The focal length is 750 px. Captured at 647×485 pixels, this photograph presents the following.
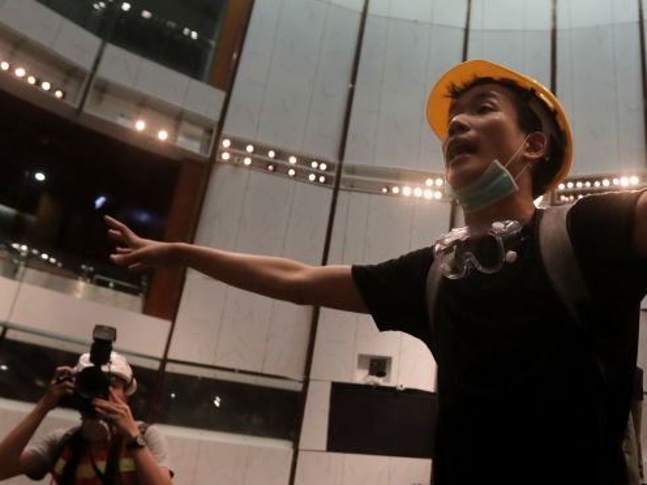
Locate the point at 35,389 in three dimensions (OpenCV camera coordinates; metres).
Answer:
(-3.42, 1.89, 10.27)

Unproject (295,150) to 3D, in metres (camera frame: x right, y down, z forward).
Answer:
(-0.33, -1.42, 12.67)

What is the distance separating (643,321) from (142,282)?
7.54 metres

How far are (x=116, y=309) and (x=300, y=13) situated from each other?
588 centimetres

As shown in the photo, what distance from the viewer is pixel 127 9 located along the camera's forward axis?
42.2ft

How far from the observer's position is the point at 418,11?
13710mm

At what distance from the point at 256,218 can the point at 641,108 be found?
655 cm

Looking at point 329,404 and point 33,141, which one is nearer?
point 329,404

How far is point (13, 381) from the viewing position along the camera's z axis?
10139mm

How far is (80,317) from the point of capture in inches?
427

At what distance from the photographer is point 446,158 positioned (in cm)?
133

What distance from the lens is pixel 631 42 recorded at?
12.6m

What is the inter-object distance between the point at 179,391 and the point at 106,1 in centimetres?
596

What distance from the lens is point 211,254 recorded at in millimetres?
1518

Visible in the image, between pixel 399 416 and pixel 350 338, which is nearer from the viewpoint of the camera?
pixel 399 416

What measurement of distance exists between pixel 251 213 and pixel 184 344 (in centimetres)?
229

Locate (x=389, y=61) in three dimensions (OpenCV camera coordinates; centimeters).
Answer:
(124, -306, 1338)

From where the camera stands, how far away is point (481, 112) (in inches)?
53.2

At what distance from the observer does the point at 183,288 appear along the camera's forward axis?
11553 mm

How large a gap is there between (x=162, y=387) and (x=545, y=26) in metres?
8.85

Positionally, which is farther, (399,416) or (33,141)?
(33,141)
